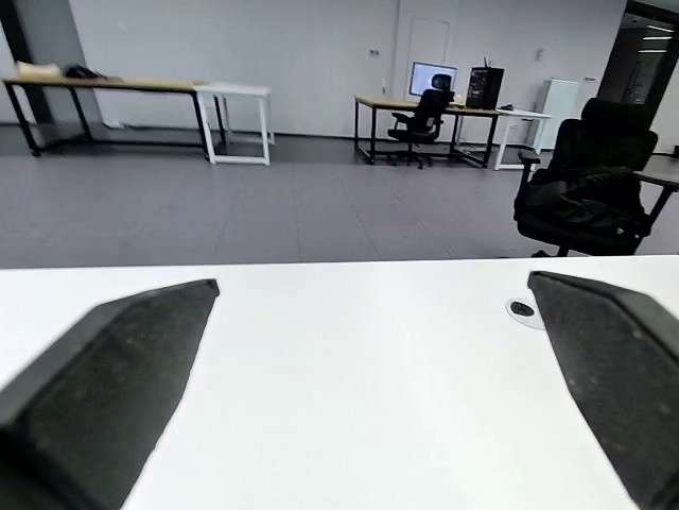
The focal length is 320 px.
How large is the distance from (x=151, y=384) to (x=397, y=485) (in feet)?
0.747

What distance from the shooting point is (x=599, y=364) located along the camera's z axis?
6.8cm

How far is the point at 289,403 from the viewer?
0.280 metres

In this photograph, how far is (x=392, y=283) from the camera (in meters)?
0.454

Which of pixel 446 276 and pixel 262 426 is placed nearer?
pixel 262 426

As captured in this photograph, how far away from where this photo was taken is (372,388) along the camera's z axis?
0.303 metres

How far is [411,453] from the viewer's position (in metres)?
0.255

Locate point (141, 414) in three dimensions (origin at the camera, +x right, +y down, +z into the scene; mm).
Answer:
(-40, 27, 60)

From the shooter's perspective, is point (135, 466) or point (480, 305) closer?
point (135, 466)

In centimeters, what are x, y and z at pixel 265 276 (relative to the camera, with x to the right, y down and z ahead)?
(-12.2, 0.7, 43.6)

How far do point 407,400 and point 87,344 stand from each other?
0.926ft

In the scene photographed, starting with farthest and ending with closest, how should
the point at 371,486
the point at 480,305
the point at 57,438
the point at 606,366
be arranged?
the point at 480,305 → the point at 371,486 → the point at 606,366 → the point at 57,438

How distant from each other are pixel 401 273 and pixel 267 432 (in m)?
0.288

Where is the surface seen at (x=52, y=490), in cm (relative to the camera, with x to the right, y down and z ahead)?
(-4.2, 3.0, 4.4)

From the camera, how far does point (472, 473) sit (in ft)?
0.806

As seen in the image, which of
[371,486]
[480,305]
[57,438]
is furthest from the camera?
[480,305]

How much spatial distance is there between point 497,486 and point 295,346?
8.26 inches

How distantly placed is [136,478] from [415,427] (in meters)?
0.251

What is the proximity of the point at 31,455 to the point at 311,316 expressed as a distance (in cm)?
33.9

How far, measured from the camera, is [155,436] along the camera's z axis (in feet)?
0.211

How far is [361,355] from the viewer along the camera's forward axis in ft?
1.103

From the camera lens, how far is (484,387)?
0.316 metres

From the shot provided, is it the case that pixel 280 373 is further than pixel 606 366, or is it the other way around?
pixel 280 373
